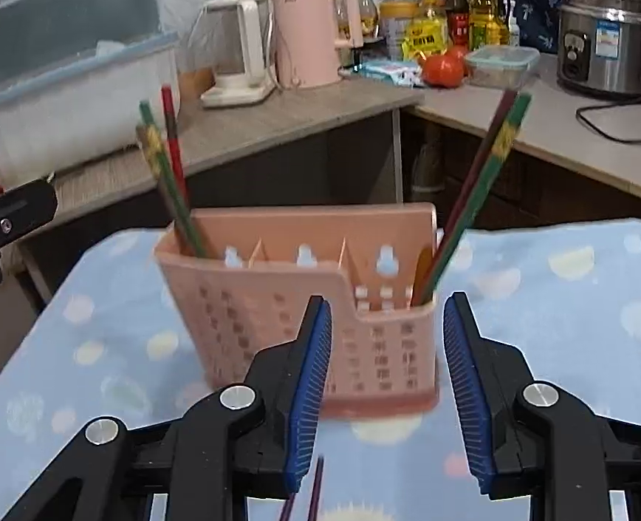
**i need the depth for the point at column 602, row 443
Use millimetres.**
63

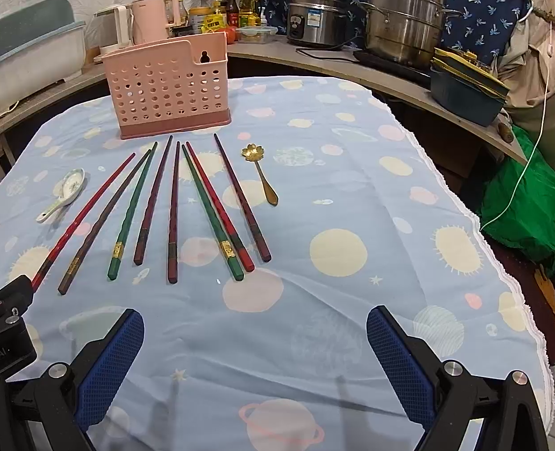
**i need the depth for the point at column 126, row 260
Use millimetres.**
227

